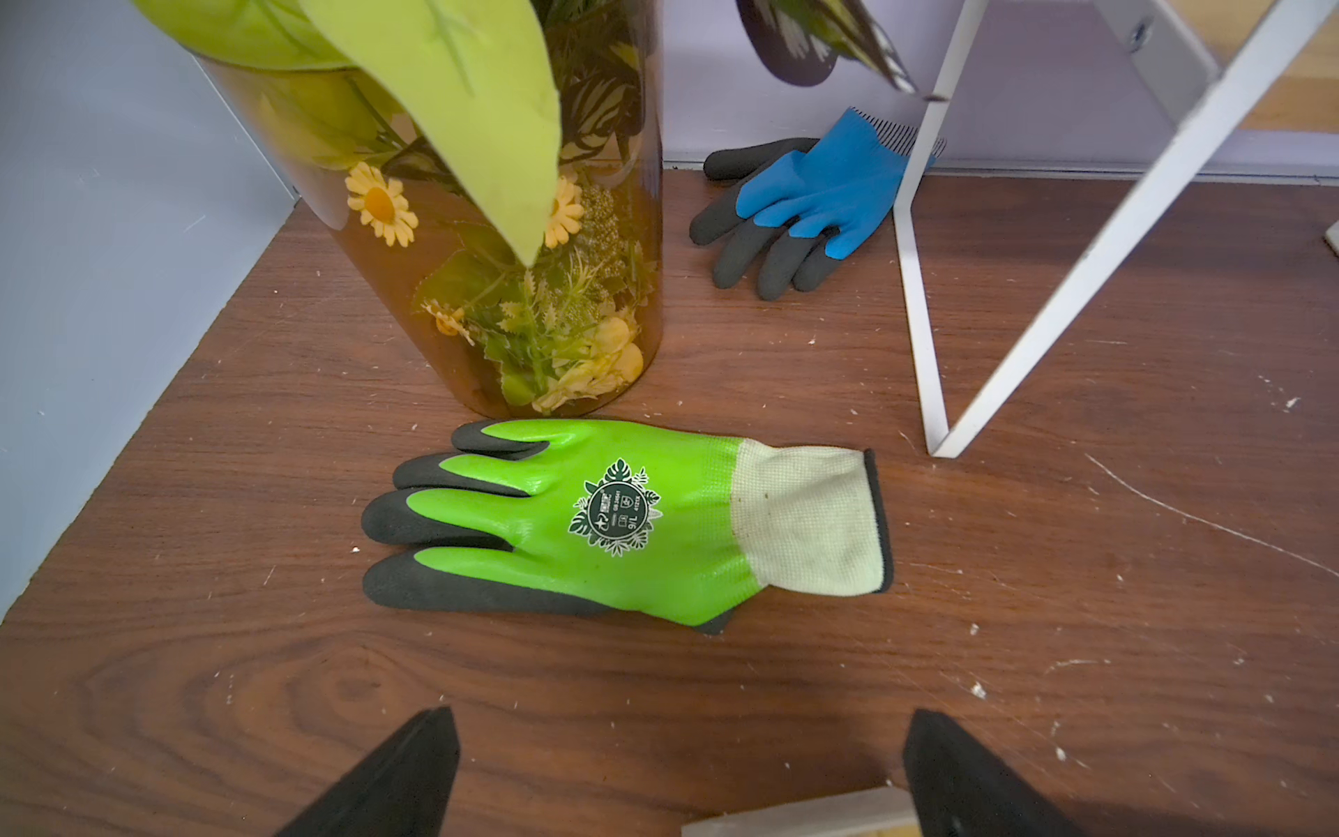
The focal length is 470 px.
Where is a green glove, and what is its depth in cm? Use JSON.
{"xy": [574, 515], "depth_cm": 21.9}
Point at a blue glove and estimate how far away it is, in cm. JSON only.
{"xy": [816, 193], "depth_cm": 31.7}
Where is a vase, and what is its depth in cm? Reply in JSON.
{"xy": [537, 338], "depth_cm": 21.6}
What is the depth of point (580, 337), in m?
0.225
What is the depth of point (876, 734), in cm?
19.0
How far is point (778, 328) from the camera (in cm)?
29.4
